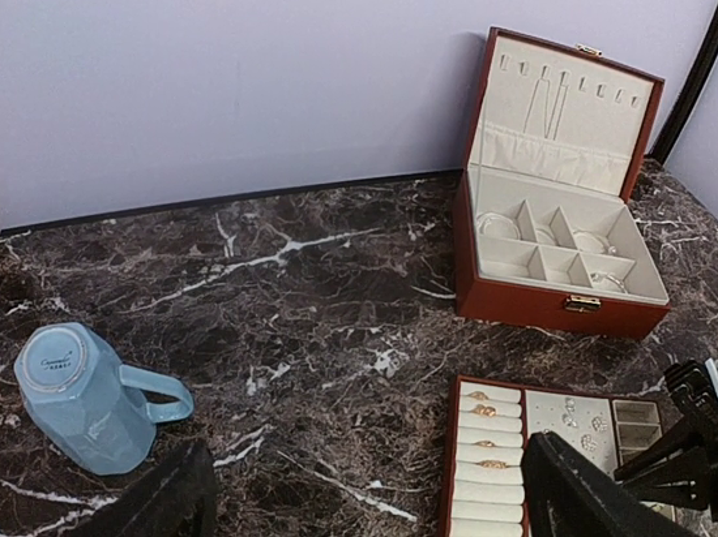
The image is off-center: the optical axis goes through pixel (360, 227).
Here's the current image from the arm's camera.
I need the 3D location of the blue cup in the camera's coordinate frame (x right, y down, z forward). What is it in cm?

(-16.3, 10.3, 21.7)

